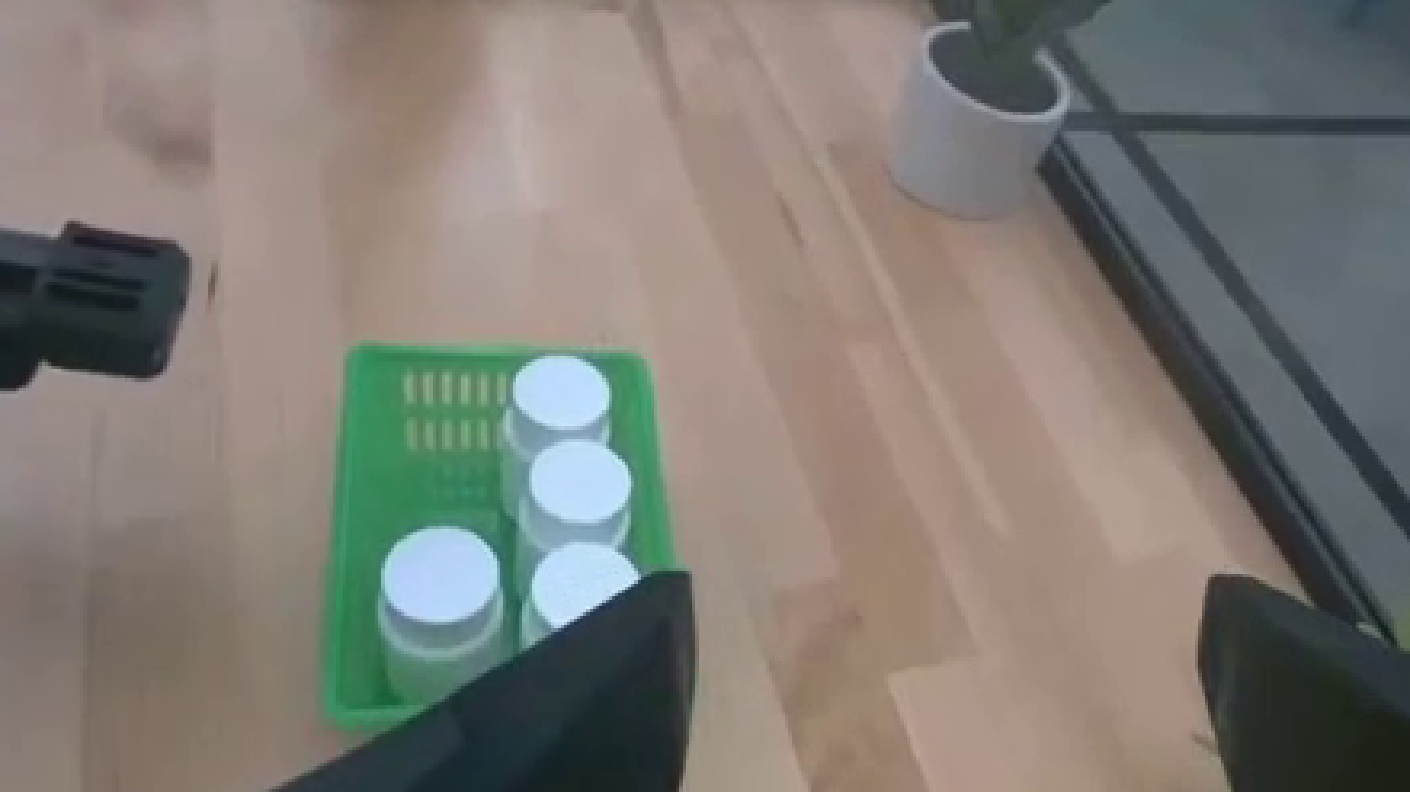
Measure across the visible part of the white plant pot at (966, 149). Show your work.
Real size ≈ 8.9 cm
Opposite edges: (901, 94), (1039, 155)
Size in the image = √((1039 - 901)² + (155 - 94)²) = 151 px
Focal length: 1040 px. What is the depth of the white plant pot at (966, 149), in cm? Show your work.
Depth = focal length · real size / size in the image = 1040 · 8.9 / 151 = 61.3 cm
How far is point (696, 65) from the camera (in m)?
0.658
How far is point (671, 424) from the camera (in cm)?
48.7
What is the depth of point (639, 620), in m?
0.095
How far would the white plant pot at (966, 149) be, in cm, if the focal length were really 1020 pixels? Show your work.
Depth = focal length · real size / size in the image = 1020 · 8.9 / 151 = 60.1 cm
